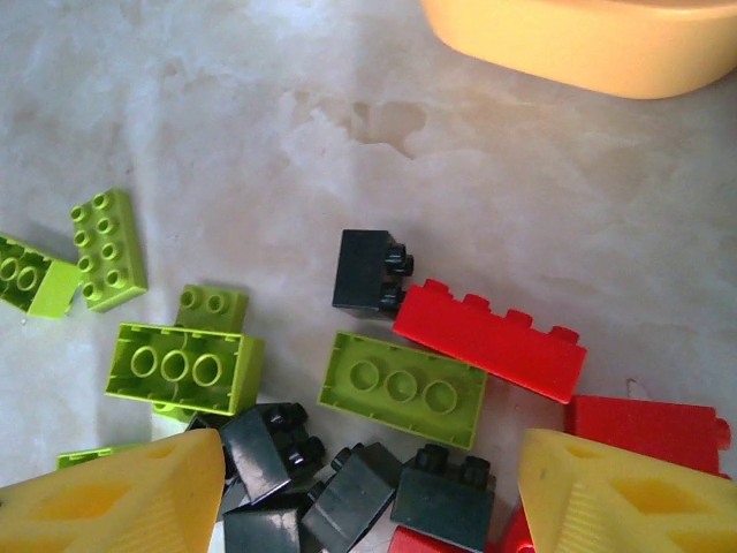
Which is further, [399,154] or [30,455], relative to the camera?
[30,455]

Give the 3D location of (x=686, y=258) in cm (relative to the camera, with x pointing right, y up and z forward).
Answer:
(12.1, 0.9, 17.1)

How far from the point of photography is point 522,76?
20.7 centimetres

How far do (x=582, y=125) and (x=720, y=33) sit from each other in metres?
0.060

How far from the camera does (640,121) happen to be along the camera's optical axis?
0.615 ft

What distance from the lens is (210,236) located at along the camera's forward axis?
0.777 ft

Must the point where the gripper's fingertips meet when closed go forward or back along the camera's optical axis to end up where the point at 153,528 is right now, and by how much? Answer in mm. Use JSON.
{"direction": "back", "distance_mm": 28}

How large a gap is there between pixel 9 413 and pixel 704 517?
31.0 cm

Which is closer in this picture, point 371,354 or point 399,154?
point 371,354

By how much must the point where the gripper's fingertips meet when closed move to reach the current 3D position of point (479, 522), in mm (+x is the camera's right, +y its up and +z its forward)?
(35, -41, 49)

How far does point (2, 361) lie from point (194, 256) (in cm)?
13.5

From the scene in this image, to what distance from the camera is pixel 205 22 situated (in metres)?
0.274

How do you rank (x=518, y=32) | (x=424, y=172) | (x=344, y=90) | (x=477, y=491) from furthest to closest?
1. (x=344, y=90)
2. (x=424, y=172)
3. (x=518, y=32)
4. (x=477, y=491)

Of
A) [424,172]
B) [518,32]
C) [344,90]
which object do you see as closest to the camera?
[518,32]

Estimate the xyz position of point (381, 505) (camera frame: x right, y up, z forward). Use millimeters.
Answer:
(4, -75, 152)

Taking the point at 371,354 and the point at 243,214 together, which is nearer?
the point at 371,354

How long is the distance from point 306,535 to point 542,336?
4.32 inches

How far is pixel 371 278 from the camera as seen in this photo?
172mm

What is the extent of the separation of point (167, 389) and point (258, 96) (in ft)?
0.528

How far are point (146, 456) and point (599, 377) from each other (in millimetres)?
157

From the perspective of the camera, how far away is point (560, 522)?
2.97 inches

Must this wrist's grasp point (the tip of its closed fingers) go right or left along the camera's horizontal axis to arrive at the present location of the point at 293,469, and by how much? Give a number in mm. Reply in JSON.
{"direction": "left", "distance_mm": 29}

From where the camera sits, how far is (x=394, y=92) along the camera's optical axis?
0.225 metres

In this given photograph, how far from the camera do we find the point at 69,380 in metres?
0.242

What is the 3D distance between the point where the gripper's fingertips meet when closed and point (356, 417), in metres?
0.102

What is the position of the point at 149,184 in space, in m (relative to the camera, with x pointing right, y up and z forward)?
(-0.125, 0.055, 0.257)

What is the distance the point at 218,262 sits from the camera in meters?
0.232
